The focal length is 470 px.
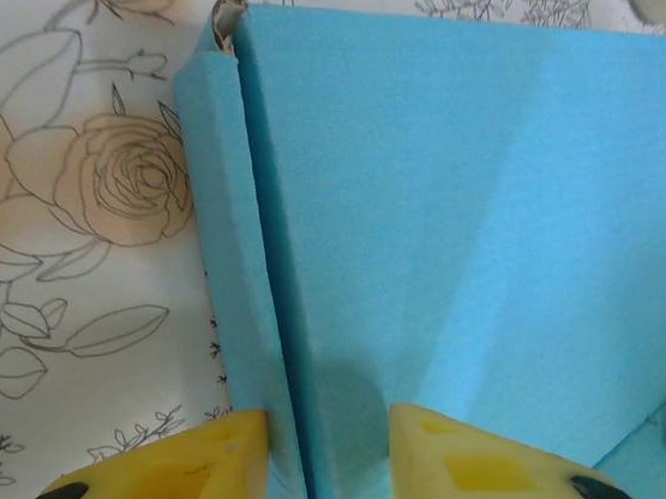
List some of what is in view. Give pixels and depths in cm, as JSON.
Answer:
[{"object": "paper box", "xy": [471, 209], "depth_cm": 11.1}]

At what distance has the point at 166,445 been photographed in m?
0.073

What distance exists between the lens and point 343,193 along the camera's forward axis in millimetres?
92

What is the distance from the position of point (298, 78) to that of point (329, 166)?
1.7 centimetres

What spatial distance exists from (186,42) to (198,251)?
4.4 cm

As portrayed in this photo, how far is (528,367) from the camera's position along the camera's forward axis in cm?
12.4

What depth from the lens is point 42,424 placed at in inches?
3.44

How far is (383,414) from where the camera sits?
9.8 centimetres

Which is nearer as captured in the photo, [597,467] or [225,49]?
[225,49]

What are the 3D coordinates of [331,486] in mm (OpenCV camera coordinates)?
(0, 47, 91)

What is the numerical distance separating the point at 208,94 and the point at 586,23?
0.174 meters

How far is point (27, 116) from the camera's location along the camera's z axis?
0.263ft

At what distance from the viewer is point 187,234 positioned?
10.1cm

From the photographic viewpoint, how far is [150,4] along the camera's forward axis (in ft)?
0.296

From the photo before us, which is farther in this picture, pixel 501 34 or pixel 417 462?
pixel 501 34

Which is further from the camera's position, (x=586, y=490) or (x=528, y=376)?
(x=528, y=376)

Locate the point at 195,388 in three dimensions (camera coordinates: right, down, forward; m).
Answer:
(-0.032, 0.032, 0.106)

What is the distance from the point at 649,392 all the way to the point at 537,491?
132 mm
